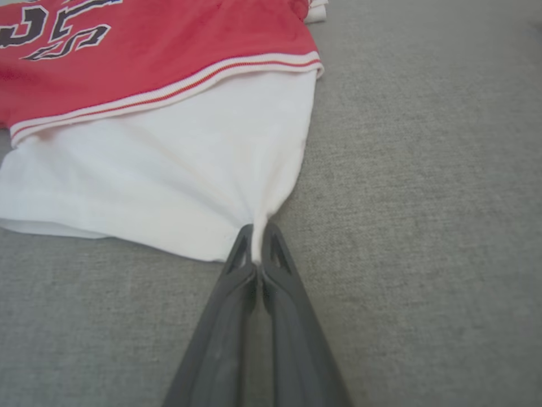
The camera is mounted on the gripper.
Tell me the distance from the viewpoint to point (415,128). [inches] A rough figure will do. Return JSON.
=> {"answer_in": 5}
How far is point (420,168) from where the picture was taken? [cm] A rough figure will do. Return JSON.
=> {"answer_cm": 11}
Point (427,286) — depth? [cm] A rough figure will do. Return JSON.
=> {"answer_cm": 9}
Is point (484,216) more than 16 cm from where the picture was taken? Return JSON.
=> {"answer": false}
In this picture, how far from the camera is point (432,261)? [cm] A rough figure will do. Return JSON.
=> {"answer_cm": 9}
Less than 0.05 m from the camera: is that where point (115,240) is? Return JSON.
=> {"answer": false}
